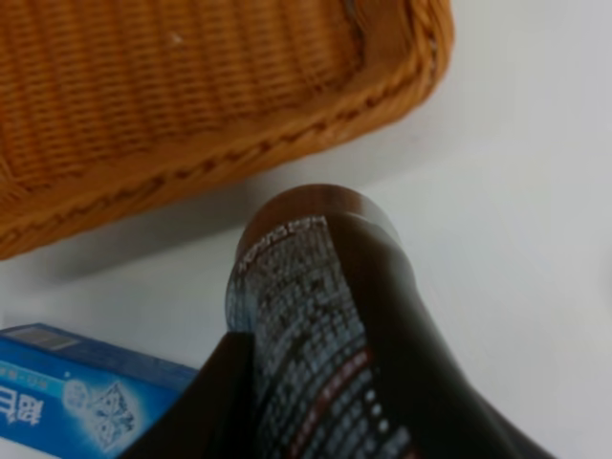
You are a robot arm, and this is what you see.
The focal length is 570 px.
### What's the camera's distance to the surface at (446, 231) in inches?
Roughly 12.0 inches.

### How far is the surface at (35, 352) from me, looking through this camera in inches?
Roughly 12.6 inches.

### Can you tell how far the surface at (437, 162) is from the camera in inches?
Roughly 11.9 inches.

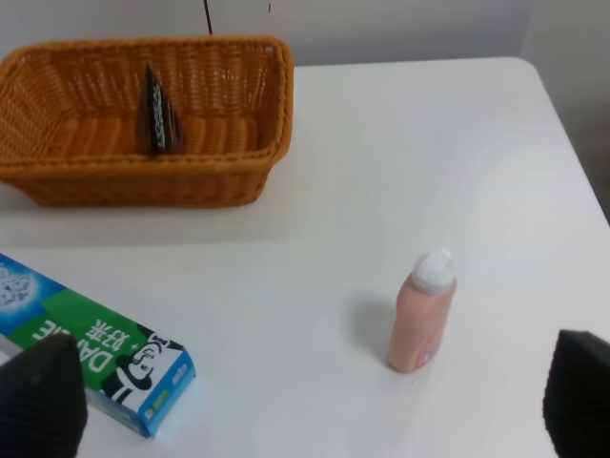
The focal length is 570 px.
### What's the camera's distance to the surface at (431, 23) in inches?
Roughly 28.4 inches.

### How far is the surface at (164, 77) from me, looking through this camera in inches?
Roughly 24.4 inches.

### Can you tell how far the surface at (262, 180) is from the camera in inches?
Roughly 21.2 inches.

